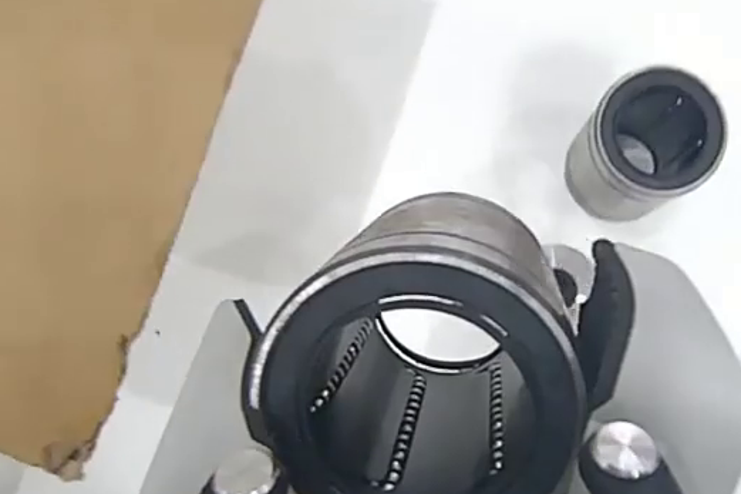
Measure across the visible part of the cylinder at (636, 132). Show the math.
Actual size ≈ 4.8 cm
Opposite edges: (613, 87), (670, 198)
Apparent size = √((670 − 613)² + (198 − 87)²) = 125 px
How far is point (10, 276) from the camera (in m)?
0.177
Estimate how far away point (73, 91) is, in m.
0.176
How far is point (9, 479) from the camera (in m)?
0.335
